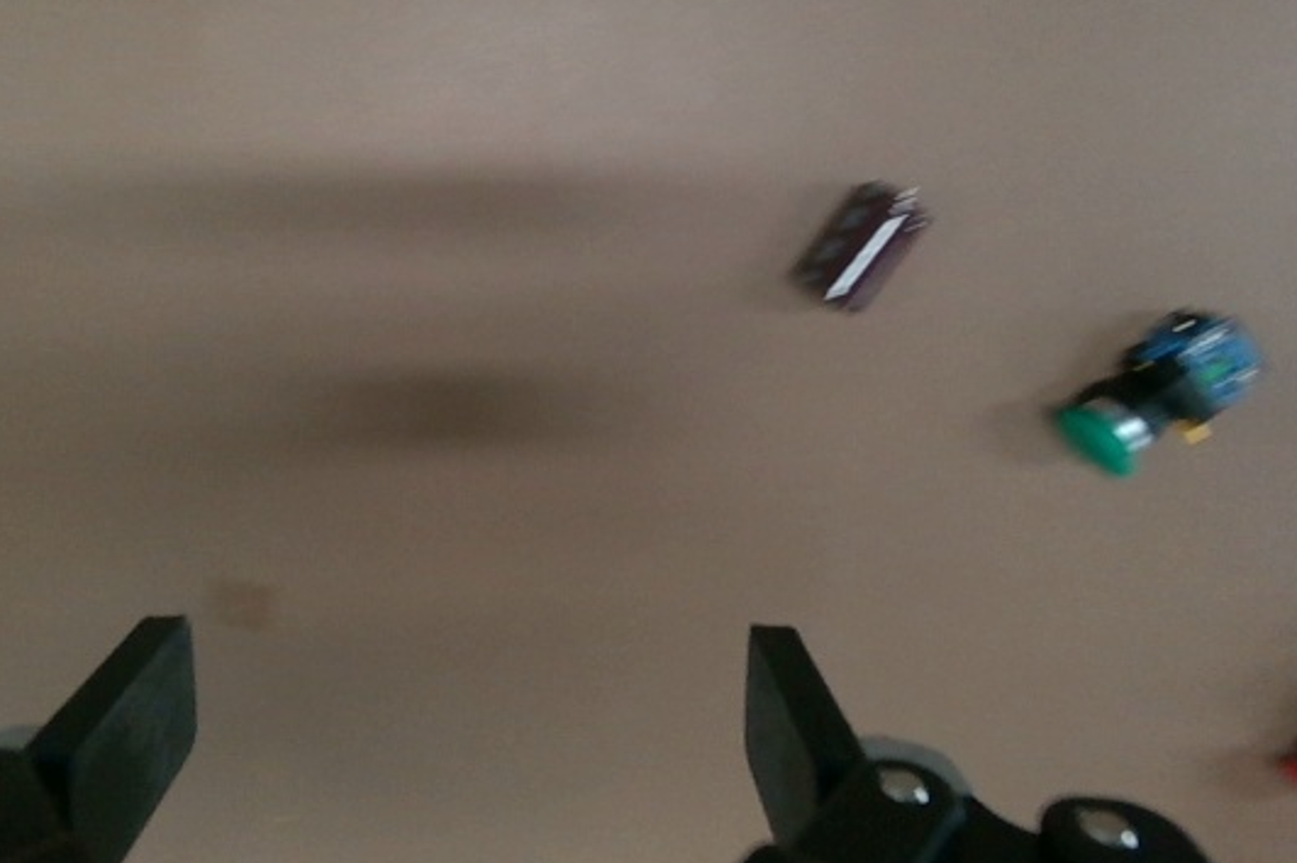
I'm about to grab the small dark block at [856, 242]. How wide is it? Use a full sentence. -> The span of the small dark block at [856, 242] from edge to edge is 1.4 inches.
What's the overall length of the small dark block at [856, 242]? Use a full sentence. -> End to end, the small dark block at [856, 242] spans about 2.3 inches.
How far is the green-capped switch at [1147, 398] from where the picture was taken? Use a full sentence. -> Seen from the camera, the green-capped switch at [1147, 398] lies at a depth of 16.2 inches.
